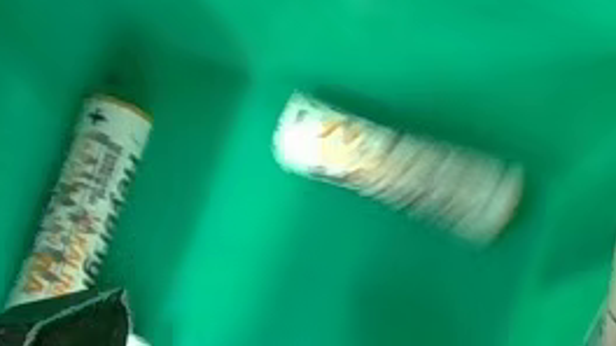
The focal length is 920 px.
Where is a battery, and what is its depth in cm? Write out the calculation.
Pixel: (460, 190)
Edges: (275, 129), (514, 209)
Span in the image = sqrt((514 - 275)^2 + (209 - 129)^2) = 252 px
Actual span: about 5.4 cm
Distance from the camera = focal length * actual span / span in the image = 920 * 5.4 / 252 = 19.7 cm
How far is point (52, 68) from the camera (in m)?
0.17
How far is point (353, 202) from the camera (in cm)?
20.2
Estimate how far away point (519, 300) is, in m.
0.20
